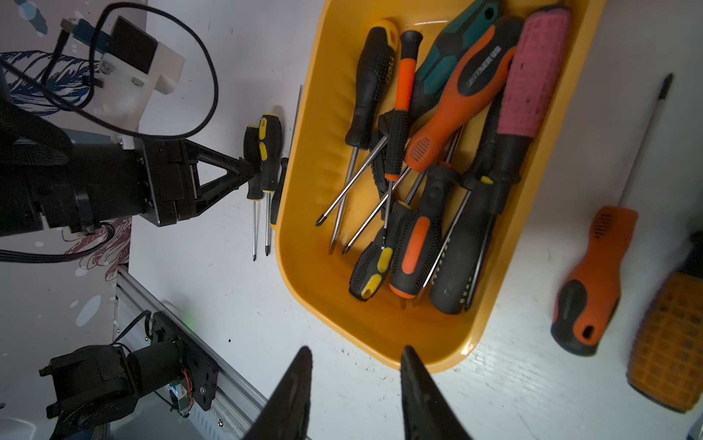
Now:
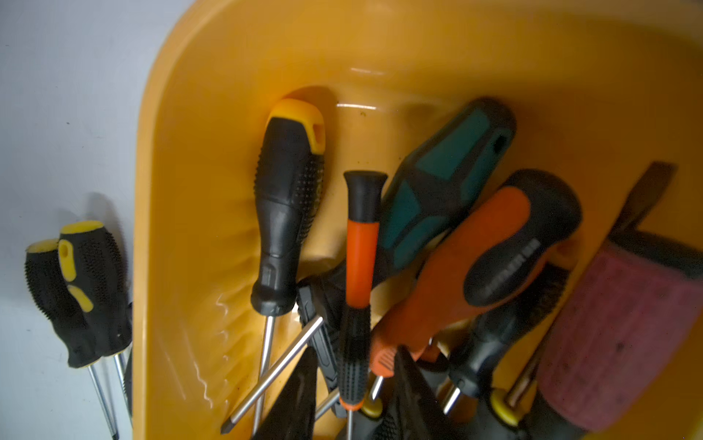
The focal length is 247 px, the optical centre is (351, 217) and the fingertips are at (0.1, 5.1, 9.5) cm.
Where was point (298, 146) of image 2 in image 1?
[381, 39]
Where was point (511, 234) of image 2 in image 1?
[484, 46]
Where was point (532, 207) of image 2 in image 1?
[496, 29]
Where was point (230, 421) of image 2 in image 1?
[323, 216]
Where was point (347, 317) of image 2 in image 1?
[394, 115]
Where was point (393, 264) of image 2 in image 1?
[424, 90]
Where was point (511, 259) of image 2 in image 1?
[484, 60]
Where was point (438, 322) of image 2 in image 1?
[445, 116]
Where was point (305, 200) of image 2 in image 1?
[381, 71]
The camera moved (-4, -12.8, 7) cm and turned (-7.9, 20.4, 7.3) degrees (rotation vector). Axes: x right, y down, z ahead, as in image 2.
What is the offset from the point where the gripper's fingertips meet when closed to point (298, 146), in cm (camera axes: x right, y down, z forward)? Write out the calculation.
Same point in image 1: (381, 39)
Lens distortion: small, but non-square pixels can throw off triangulation
Depth ~ 10.0 cm
Right of the camera ~ -2.2 cm
Down from the camera ~ -2.7 cm
From the fingertips = (right, down, depth) - fingertips = (-2.2, -2.7, 10.0) - (0.1, 5.1, 9.5) = (-2.3, -7.8, 0.5) cm
Between the fingers? no
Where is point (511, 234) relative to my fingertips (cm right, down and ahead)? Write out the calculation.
Same point in image 1: (484, 46)
Lens distortion: small, but non-square pixels can throw off triangulation
Depth ~ 8.1 cm
Right of the camera = (x - centre x) * depth / focal length = (511 - 351) * 8.1 / 247 = 5.2 cm
Down from the camera = (y - centre y) * depth / focal length = (234 - 217) * 8.1 / 247 = 0.6 cm
From the fingertips = (right, down, depth) - fingertips = (5.2, 0.6, 8.1) - (0.1, 5.1, 9.5) = (5.1, -4.5, -1.4) cm
Between the fingers? no
